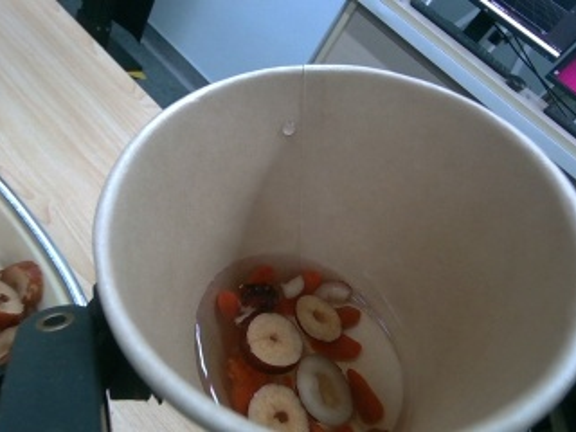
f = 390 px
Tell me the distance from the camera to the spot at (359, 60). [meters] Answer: 1.35 metres.
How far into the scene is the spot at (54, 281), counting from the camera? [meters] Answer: 0.12 metres.
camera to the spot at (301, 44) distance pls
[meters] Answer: 1.42 metres.
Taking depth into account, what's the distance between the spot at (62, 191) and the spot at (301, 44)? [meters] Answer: 1.30 metres.
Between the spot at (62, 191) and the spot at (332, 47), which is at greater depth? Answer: The spot at (332, 47).
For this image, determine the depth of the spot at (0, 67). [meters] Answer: 0.35 metres.
